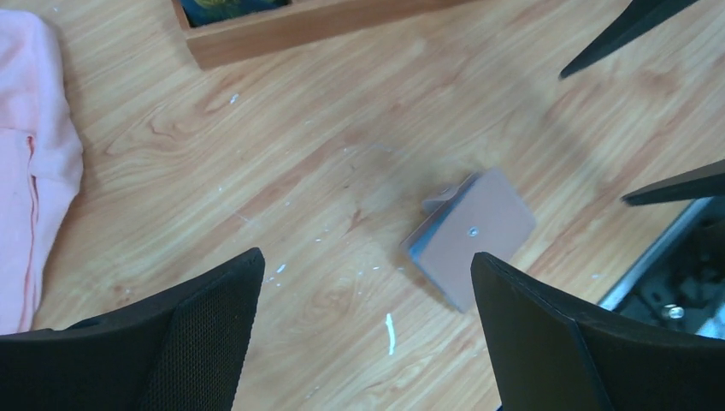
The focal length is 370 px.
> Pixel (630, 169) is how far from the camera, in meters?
0.369
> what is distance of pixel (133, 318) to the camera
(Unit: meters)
0.078
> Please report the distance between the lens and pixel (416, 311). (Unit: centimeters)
31.7
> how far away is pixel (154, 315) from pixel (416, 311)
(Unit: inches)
10.3
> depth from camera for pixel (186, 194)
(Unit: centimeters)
30.3
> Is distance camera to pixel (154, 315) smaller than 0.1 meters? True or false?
True
